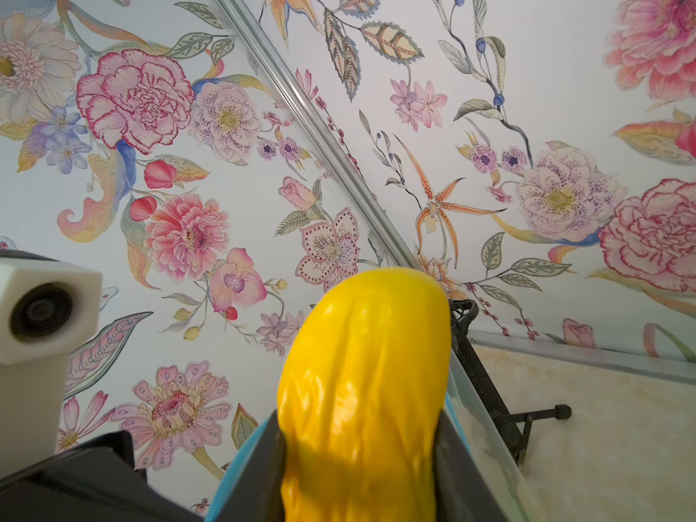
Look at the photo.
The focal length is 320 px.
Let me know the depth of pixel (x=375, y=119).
509 millimetres
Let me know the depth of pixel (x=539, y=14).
270 millimetres
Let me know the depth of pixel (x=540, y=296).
469 millimetres
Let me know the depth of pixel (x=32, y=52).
485 millimetres
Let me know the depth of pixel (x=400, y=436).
73 millimetres
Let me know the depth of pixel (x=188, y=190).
551 millimetres
